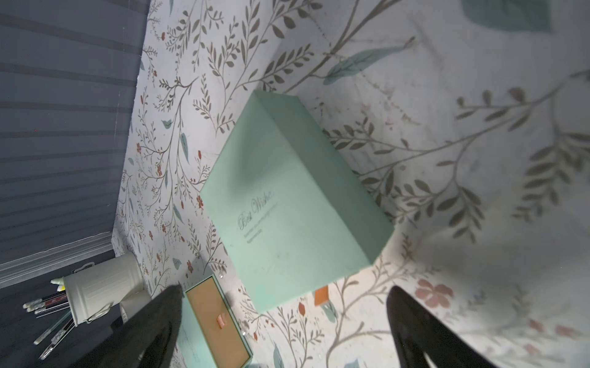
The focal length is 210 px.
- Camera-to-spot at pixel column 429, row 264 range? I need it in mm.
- 98 millimeters
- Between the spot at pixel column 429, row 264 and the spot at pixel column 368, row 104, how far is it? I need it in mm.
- 78 millimeters
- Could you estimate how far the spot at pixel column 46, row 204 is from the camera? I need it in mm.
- 442 millimeters
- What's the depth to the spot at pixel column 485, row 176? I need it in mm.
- 80 millimeters
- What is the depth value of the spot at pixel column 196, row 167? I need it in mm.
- 222 millimeters
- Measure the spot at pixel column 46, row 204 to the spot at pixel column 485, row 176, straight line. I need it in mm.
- 695 millimeters
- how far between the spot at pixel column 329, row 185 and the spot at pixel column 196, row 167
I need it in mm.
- 174 millimeters
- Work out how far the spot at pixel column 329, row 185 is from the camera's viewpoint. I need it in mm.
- 94 millimeters
